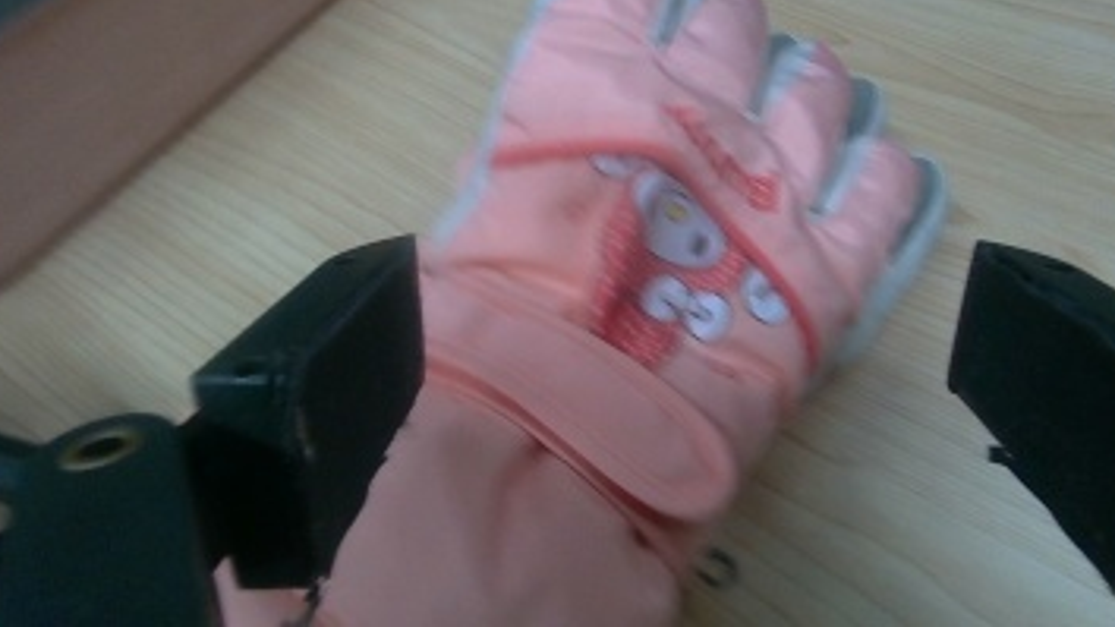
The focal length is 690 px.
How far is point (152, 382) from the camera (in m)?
0.227
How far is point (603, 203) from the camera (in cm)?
14.0
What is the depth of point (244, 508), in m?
0.066
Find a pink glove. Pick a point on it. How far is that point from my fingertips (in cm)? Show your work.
Where the fingertips would meet: at (673, 288), depth: about 11.2 cm
Pink glove: at (678, 247), depth: about 14.3 cm
Forward = object depth - fingertip depth = 14.3 - 11.2 = 3.1 cm
Right of the fingertips: about 0.4 cm
Down from the fingertips: about -0.7 cm
Distance = sqrt(forward^2 + right^2 + down^2) = sqrt(3.1^2 + 0.4^2 + (-0.7)^2) = 3.2 cm
